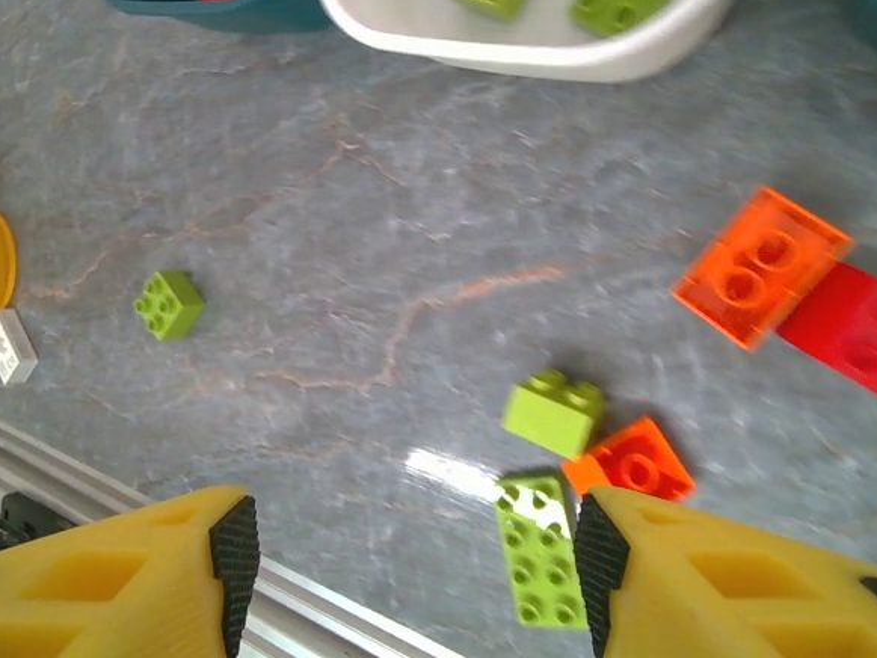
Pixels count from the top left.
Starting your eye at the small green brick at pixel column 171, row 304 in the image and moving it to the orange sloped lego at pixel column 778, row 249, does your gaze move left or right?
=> Right
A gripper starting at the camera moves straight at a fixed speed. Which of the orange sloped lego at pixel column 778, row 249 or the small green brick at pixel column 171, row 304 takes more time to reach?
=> The small green brick
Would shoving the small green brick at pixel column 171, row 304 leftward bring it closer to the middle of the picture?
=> No
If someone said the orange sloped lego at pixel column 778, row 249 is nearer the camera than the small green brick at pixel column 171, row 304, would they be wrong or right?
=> Right
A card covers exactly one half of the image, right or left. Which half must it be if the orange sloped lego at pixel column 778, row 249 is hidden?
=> Right
